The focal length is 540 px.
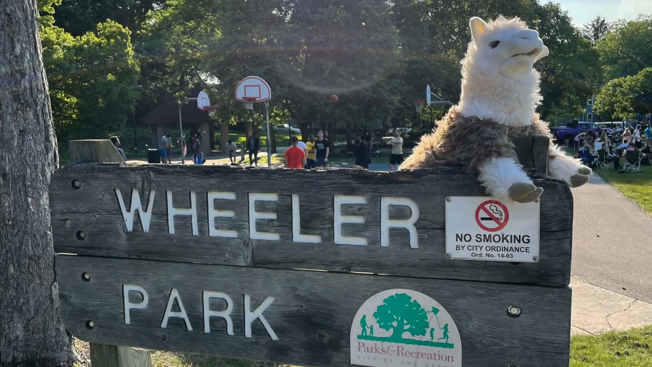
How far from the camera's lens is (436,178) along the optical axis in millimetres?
1893

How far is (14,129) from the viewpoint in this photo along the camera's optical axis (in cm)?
376

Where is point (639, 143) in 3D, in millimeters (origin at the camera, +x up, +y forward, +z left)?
(1681, 22641, -13172)

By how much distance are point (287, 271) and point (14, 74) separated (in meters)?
2.82

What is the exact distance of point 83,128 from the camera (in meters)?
35.8

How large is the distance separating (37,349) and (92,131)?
35180 millimetres

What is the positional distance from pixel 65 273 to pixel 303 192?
117 cm

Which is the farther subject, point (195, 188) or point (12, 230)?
point (12, 230)

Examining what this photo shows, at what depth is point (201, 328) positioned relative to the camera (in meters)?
2.23

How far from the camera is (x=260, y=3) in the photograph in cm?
2742

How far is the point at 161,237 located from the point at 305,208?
25.3 inches

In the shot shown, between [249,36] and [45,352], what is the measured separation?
82.2 ft

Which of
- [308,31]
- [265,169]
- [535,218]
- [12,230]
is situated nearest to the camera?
[535,218]

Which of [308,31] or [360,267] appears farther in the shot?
[308,31]

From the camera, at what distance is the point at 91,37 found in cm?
2895

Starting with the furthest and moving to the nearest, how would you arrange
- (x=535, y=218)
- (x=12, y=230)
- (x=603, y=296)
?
(x=603, y=296)
(x=12, y=230)
(x=535, y=218)

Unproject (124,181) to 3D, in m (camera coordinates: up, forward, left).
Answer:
(0.01, 2.25, 0.84)

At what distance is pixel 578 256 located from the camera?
322 inches

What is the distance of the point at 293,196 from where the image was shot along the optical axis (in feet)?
6.77

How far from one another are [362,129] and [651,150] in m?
16.7

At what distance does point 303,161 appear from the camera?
14.1 m

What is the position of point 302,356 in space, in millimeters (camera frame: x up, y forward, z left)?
(-687, 2139, 95)

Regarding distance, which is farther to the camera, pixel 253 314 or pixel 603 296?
pixel 603 296
